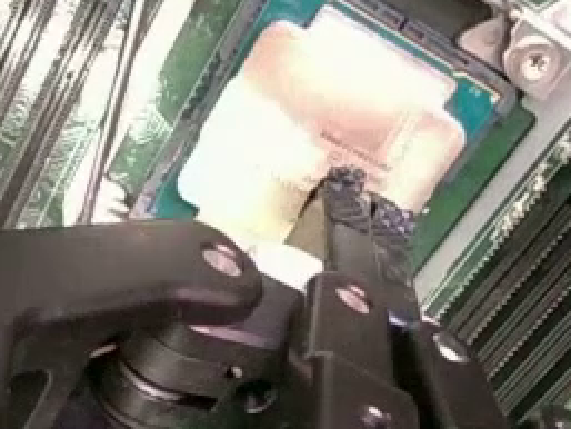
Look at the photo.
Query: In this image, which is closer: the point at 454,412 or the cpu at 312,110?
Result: The point at 454,412.
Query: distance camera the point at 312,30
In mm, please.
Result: 154 millimeters.
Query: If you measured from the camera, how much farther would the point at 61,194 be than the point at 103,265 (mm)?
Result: 74 millimeters.
